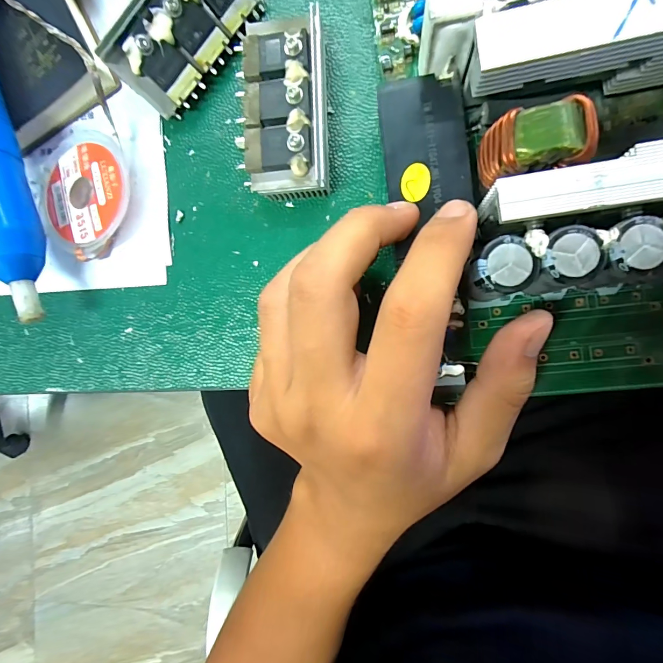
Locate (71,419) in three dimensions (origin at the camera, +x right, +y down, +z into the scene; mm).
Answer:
(-777, 263, 1065)

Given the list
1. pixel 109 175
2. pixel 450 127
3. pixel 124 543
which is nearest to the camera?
pixel 450 127

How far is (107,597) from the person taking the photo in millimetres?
1059

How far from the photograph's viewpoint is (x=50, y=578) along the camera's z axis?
3.541 feet

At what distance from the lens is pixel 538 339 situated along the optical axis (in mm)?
111

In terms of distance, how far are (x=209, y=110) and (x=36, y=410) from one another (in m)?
1.35

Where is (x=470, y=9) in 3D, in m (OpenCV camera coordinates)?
(0.043, -0.099, 0.109)

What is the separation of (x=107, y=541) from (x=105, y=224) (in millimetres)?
1226

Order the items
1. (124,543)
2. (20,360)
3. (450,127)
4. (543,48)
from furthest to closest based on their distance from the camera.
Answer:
(124,543) → (20,360) → (450,127) → (543,48)

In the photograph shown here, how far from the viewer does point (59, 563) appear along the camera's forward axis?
1.08m

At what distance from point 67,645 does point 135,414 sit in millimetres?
800

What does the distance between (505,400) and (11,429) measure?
4.706ft

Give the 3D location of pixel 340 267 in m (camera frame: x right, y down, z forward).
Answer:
(0.003, -0.018, 0.101)

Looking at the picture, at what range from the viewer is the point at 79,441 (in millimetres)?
1044

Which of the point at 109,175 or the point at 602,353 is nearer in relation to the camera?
the point at 602,353

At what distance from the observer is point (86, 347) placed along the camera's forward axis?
0.553ft

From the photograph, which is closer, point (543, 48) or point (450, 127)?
point (543, 48)

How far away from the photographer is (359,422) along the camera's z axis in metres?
0.11

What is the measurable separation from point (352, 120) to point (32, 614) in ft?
5.34

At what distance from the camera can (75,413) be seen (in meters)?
1.06

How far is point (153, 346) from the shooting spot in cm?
16.4

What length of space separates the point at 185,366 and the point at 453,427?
117 millimetres
